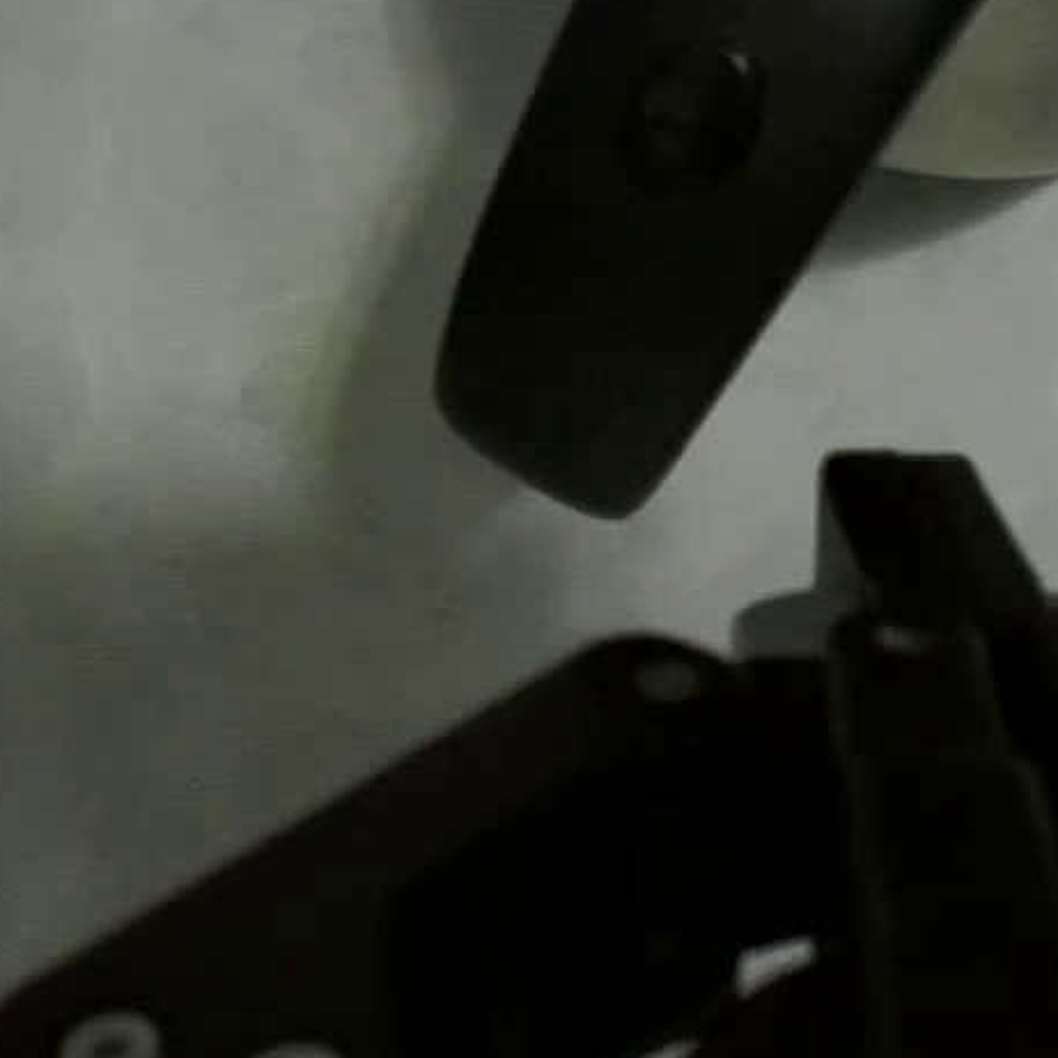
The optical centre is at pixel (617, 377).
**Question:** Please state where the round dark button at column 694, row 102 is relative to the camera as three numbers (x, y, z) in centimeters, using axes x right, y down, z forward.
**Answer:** (0.9, -2.9, 18.0)

